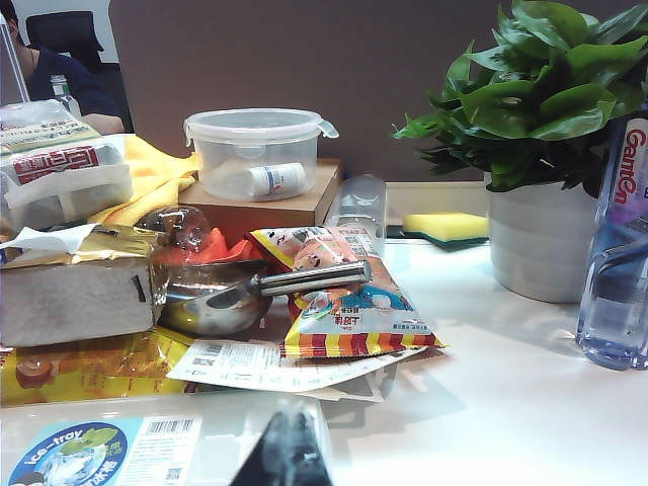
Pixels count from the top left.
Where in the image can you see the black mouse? This photo doesn't show any black mouse.
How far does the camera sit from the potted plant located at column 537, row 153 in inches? 14 in
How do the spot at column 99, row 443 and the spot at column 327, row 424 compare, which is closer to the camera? the spot at column 99, row 443
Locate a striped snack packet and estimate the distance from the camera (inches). column 349, row 309, 15 in
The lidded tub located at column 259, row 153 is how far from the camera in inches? 20 in
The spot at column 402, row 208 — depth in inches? 28 in
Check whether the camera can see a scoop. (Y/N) Y
